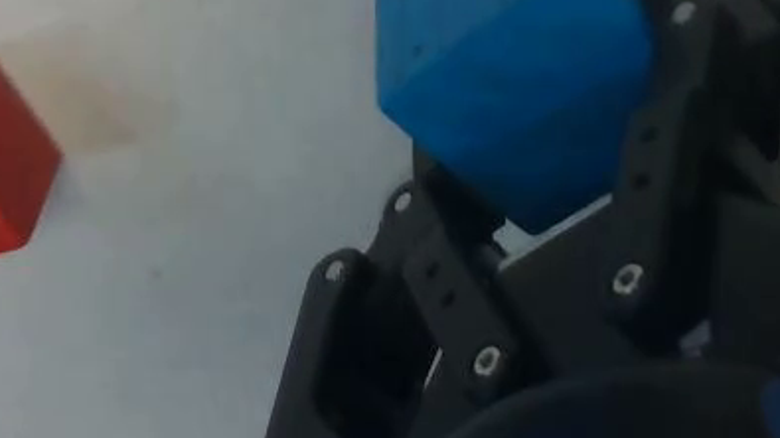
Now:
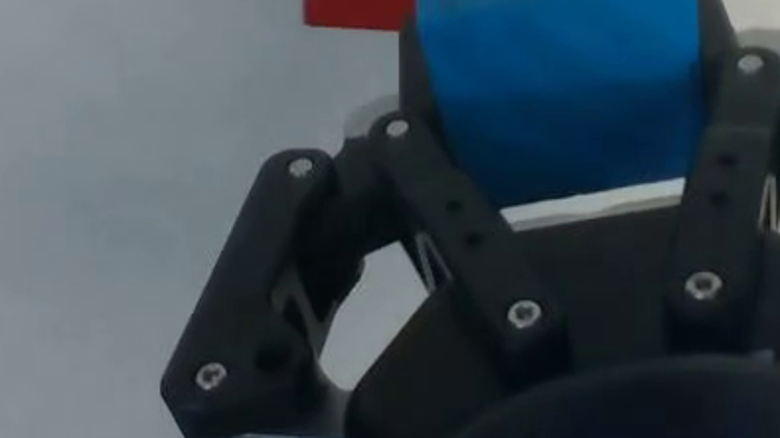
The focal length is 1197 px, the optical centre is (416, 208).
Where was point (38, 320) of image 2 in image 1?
out of view
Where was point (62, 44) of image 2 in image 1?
out of view
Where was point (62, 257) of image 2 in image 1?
out of view
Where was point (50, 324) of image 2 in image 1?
out of view
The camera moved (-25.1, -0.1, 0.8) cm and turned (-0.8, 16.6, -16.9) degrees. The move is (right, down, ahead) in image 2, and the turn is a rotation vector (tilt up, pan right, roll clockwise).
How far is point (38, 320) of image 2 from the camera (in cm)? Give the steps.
In image 1: out of view, so can't triangulate
Depth by eye ~ 49.7 cm
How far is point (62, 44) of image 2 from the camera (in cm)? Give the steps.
In image 1: out of view, so can't triangulate
Depth by eye ~ 40.0 cm
